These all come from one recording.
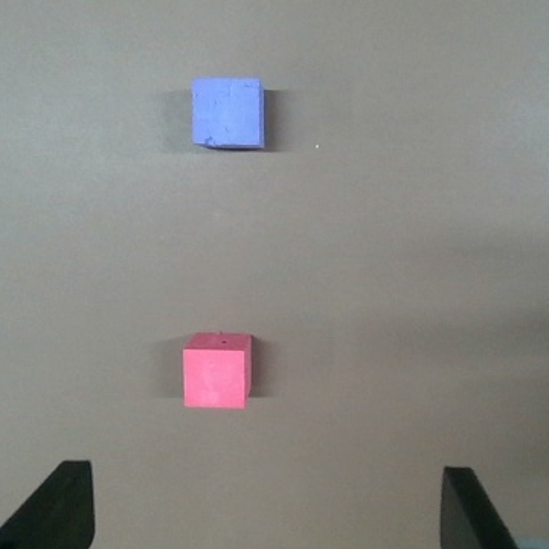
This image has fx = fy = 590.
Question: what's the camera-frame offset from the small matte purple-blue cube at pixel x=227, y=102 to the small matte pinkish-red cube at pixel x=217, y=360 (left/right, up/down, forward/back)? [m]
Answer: 0.015 m to the left; 0.237 m down; 0.040 m forward

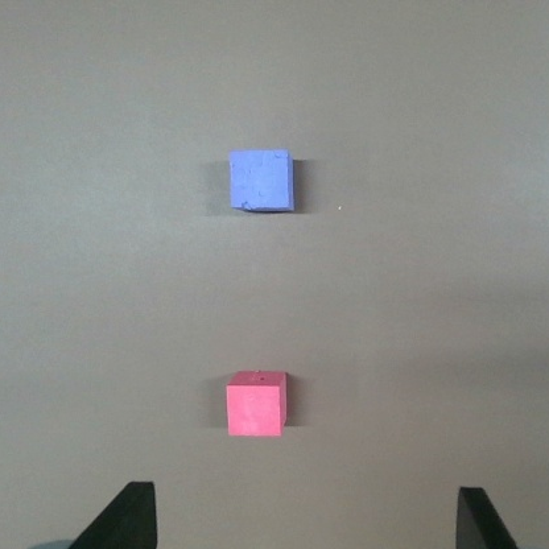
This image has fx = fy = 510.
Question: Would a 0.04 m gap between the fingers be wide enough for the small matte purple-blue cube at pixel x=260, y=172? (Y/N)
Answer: N

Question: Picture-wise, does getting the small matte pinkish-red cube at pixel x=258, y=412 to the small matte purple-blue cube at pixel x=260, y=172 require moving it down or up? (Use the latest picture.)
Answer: Up

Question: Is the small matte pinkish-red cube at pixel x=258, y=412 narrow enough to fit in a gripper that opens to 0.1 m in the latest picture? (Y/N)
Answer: Y

